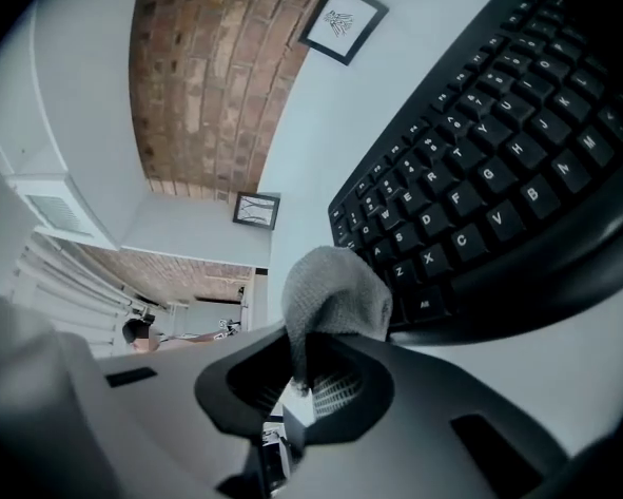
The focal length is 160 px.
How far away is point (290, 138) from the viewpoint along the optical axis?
1.222 ft

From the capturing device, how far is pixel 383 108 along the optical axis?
0.131m

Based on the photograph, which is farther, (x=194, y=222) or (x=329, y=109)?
(x=194, y=222)

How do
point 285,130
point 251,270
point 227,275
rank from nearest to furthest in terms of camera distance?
point 285,130 < point 251,270 < point 227,275

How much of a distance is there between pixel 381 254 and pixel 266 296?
1.033 metres

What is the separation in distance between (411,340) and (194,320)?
9.380 feet

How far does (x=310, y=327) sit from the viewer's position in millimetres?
93

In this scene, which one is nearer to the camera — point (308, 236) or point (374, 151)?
point (374, 151)

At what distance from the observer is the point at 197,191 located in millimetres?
555

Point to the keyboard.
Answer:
[474, 141]

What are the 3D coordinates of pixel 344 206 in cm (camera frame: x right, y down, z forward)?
(3.1, -4.1, 14.8)

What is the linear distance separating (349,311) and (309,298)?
0.028 m

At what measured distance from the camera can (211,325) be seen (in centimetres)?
203.8

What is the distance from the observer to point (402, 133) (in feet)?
0.297

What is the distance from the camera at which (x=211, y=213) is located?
51.1 centimetres

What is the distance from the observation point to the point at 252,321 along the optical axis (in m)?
0.930

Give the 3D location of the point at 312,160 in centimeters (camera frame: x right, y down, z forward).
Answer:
(0.3, -18.1, 30.1)

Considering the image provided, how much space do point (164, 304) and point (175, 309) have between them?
0.909ft
